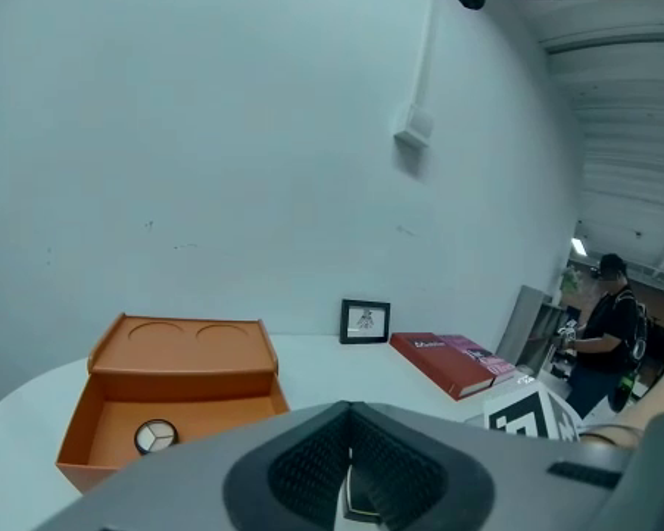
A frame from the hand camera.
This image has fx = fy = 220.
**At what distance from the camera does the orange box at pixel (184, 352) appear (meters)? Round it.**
0.26 m

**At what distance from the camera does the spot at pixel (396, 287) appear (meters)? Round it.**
0.62 m

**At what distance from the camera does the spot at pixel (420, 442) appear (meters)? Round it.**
0.06 m

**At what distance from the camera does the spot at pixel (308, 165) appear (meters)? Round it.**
0.47 m

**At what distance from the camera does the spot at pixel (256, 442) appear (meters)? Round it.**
0.06 m

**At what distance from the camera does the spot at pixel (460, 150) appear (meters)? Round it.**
0.62 m

